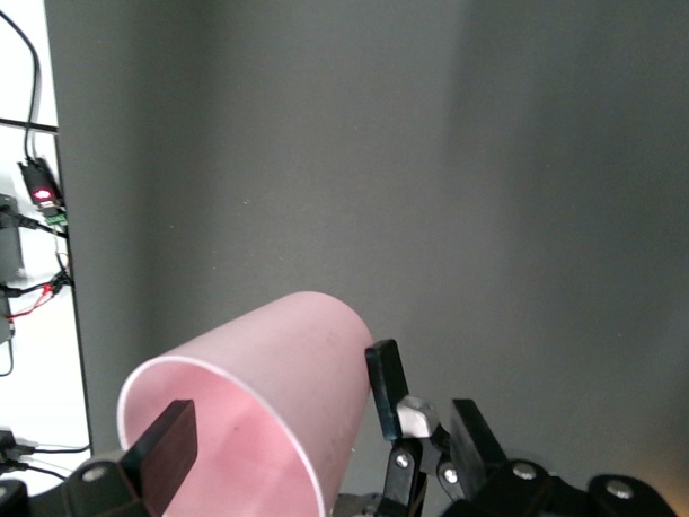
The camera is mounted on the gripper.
nearer of the spot at (354, 61) and the spot at (527, 417) = spot at (354, 61)
distance from camera to the pink cup at (263, 429) (mm) = 212
farther item, the spot at (624, 507) vs the spot at (263, 513) = spot at (263, 513)
which farther the spot at (293, 380) or the spot at (307, 256) = spot at (307, 256)
the spot at (70, 120) distance from viewpoint (mm) = 526
straight-line distance the pink cup at (263, 429) to the spot at (70, 120) (mm) = 497
